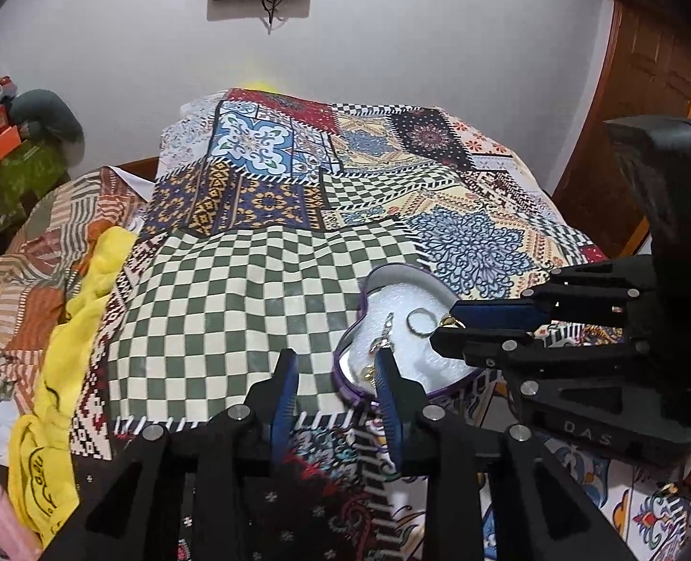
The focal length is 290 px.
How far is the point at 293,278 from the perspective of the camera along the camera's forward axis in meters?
0.225

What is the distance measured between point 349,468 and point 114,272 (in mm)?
336

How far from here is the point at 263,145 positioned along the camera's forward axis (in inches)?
15.50

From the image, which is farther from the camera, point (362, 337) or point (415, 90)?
point (415, 90)

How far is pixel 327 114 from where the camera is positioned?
0.592 metres

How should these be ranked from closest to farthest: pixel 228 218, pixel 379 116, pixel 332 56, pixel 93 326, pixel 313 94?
pixel 93 326 < pixel 228 218 < pixel 379 116 < pixel 332 56 < pixel 313 94

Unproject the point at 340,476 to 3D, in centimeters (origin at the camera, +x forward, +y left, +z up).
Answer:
(13.3, 0.2, -10.6)

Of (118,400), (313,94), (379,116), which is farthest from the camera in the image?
(313,94)

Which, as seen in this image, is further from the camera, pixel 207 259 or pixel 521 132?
pixel 521 132

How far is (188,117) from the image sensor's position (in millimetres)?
384

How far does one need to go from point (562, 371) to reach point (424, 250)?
178mm

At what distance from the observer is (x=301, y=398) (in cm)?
16.9

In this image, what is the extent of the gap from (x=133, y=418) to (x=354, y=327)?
0.530ft

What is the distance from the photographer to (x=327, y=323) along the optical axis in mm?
206

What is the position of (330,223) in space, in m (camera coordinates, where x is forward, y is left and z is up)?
(0.317, 0.016, 0.063)

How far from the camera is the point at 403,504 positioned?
12.2 centimetres

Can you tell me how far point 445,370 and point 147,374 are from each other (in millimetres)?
193

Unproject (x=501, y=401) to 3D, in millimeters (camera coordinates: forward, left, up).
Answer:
(160, -103, -79)

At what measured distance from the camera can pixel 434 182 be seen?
359 mm

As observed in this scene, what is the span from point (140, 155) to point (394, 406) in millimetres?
1519

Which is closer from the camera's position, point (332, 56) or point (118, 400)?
point (118, 400)

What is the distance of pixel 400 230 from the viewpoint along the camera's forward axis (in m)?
0.280

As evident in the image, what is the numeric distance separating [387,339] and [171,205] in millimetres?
311
